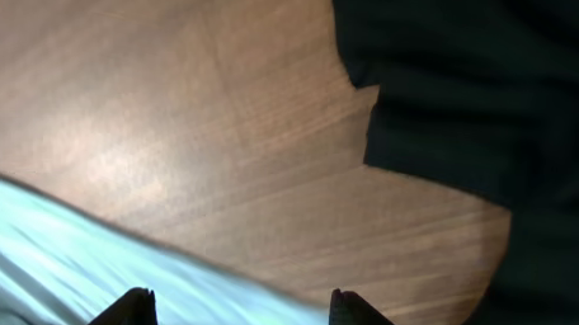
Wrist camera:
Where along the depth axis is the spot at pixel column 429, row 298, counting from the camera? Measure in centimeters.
About 25.6 cm from the camera.
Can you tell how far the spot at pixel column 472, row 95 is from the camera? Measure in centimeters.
I'd say 22.7 cm.
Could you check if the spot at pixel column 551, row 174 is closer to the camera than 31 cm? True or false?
true
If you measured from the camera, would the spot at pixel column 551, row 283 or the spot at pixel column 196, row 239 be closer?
The spot at pixel column 551, row 283 is nearer the lens.
